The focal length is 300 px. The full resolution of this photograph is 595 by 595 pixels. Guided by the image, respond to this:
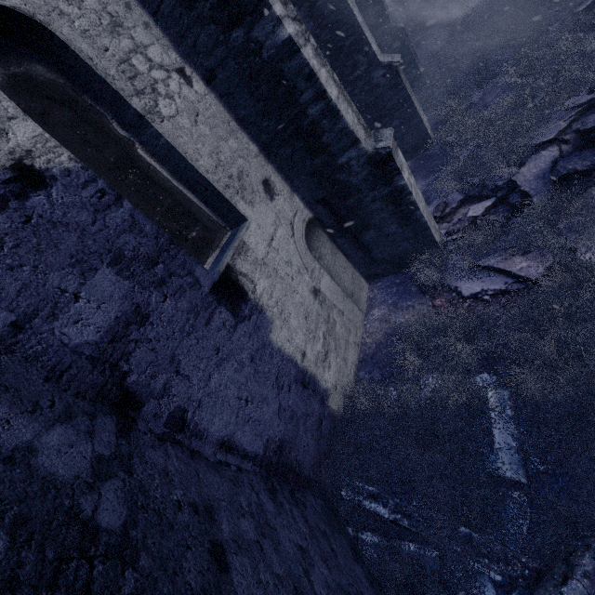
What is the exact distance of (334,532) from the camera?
9.89ft

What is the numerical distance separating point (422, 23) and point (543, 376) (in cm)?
1824

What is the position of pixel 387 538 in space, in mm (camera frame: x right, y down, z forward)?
(905, 2434, 3002)

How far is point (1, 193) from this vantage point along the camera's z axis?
2023mm

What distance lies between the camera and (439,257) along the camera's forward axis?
16.4ft

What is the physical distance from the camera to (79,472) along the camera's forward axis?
5.08ft

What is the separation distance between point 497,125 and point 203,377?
273 inches

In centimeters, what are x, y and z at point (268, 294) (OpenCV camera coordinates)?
(-37, -4, 373)

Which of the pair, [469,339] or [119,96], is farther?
[469,339]

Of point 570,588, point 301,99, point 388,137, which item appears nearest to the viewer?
point 570,588

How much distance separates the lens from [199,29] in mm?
3459

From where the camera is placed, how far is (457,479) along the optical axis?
2914 mm

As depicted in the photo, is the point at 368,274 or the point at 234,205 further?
the point at 368,274

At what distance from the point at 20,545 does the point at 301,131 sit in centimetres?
450

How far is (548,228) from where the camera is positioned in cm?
387

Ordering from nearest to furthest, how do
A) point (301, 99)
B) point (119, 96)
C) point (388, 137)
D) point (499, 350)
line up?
point (119, 96), point (499, 350), point (301, 99), point (388, 137)

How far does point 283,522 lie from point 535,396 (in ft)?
8.75

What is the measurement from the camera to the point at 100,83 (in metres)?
2.84

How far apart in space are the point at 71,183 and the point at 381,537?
4333mm

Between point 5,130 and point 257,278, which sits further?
point 257,278

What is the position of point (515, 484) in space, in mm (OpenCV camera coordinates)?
(2060, 1770, 2811)

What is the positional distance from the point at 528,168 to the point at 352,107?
287cm

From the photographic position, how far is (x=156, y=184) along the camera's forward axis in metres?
3.31
